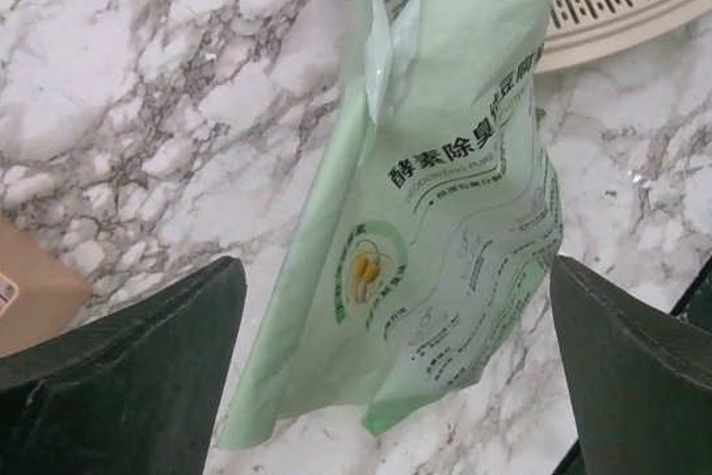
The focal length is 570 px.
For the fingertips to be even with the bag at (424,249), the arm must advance 6.5 cm.
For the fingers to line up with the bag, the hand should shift 0.8 cm right.
